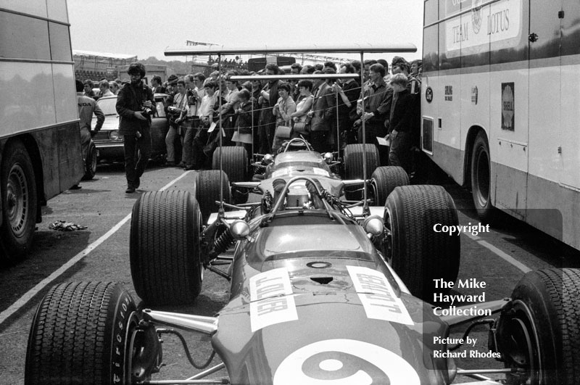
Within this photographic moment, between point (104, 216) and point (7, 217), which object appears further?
point (104, 216)

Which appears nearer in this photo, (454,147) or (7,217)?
(7,217)

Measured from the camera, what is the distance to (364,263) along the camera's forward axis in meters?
4.18

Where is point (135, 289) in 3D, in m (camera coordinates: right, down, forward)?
(-1.16, 0.73, 5.76)

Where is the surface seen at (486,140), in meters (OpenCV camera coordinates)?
(2.32, -0.62, 9.04)

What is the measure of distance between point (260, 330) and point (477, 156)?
668cm

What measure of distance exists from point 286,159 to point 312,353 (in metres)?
6.65

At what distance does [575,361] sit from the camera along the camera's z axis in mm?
3295

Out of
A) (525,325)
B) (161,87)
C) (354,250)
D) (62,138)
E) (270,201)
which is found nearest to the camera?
(525,325)

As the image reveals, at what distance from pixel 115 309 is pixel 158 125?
1424 cm

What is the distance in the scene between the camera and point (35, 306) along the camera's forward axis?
6227mm

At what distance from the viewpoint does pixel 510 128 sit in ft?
26.5

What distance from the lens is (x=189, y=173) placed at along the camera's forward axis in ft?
51.8

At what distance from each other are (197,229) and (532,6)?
159 inches

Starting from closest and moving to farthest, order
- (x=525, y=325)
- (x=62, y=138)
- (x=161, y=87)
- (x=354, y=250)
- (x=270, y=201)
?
(x=525, y=325)
(x=354, y=250)
(x=270, y=201)
(x=62, y=138)
(x=161, y=87)

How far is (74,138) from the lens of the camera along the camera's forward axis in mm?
9828

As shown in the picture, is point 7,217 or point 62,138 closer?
point 7,217

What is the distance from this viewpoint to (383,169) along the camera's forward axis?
27.7 ft

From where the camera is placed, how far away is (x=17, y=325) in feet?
18.8

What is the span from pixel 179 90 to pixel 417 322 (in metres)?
15.4

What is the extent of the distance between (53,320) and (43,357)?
189mm

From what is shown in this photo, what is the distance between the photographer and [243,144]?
14500 mm

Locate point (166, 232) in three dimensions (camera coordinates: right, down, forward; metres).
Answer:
(-0.91, 0.29, 5.62)
